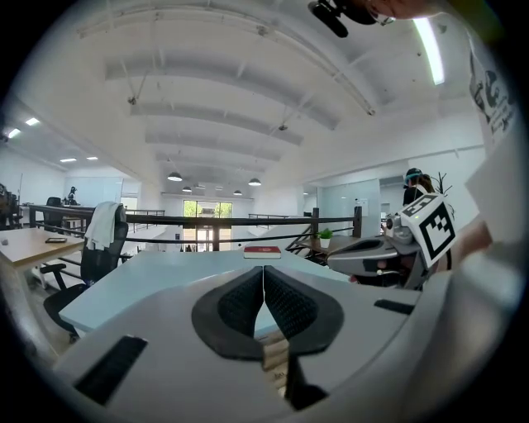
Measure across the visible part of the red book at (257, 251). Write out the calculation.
Real size ≈ 28.1 cm
Edges: (244, 251), (280, 251)
Size in pixels = 280 − 244 = 36 px
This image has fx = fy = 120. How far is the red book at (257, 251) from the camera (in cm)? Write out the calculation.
Depth = focal length × real size ÷ size in pixels = 120 × 28.1 ÷ 36 = 93.7 cm
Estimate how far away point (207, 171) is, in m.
6.434
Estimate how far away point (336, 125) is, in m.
3.209
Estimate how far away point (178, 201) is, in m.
6.177
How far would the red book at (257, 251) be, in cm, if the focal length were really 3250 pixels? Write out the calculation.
Depth = focal length × real size ÷ size in pixels = 3250 × 28.1 ÷ 36 = 2536.8 cm
